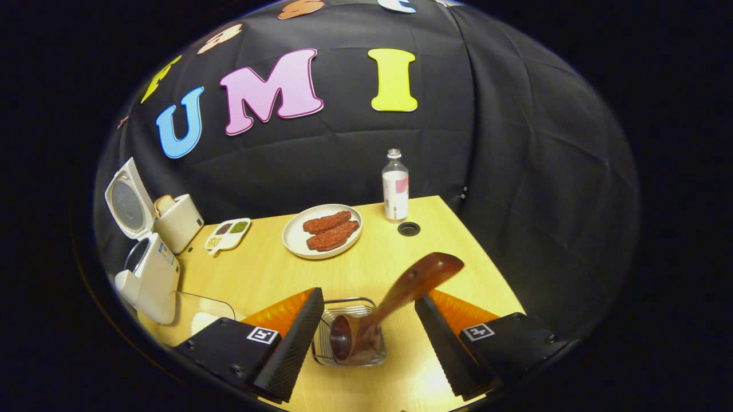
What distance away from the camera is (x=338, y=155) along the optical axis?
1.943 ft

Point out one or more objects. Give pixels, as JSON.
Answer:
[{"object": "spoon", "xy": [401, 300]}, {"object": "holder", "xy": [322, 352]}]

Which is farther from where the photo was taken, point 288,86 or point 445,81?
point 445,81

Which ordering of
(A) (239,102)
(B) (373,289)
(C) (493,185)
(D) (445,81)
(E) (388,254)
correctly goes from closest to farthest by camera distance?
(B) (373,289), (E) (388,254), (A) (239,102), (D) (445,81), (C) (493,185)

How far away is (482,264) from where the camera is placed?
11.36 inches

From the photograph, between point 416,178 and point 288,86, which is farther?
point 416,178

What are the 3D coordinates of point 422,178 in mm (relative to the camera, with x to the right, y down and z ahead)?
(220, -147, 700)

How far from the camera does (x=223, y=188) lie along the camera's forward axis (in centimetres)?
56.2

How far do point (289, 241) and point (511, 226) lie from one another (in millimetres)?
781

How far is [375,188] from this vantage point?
0.687 m

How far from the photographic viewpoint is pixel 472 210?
75.6 cm

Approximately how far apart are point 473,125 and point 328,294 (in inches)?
32.67

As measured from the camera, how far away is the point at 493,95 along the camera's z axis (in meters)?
0.437

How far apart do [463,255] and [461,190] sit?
0.557 metres

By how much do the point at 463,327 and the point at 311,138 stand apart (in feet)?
2.062

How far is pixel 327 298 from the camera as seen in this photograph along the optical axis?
0.279m

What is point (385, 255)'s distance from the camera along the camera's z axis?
0.362 m

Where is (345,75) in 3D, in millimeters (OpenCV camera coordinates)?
(-72, -496, 438)
